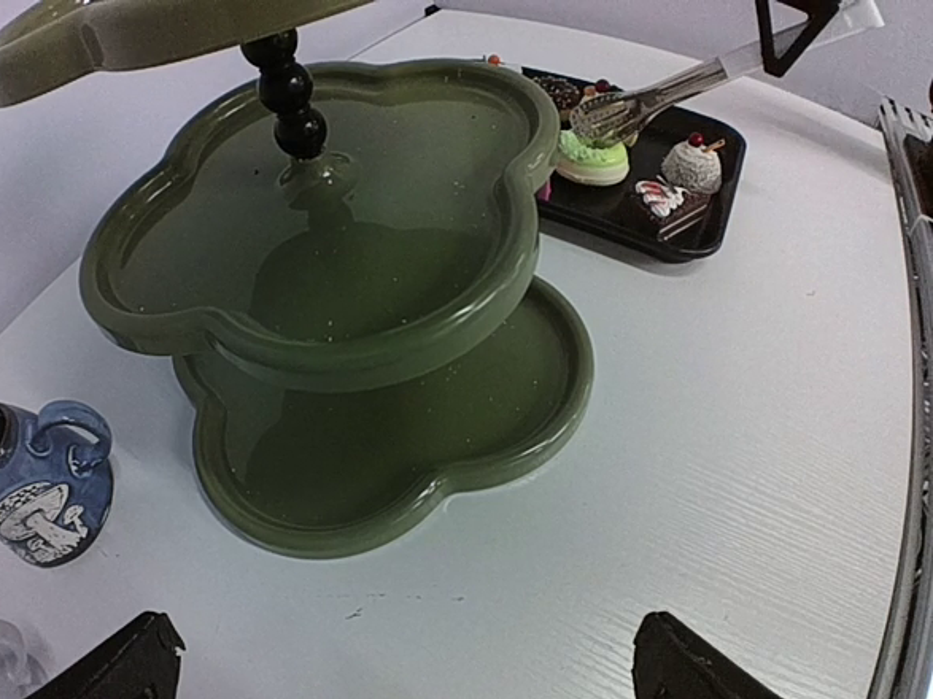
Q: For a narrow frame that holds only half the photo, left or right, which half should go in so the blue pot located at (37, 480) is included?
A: Left
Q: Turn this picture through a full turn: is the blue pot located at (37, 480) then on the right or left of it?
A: Left
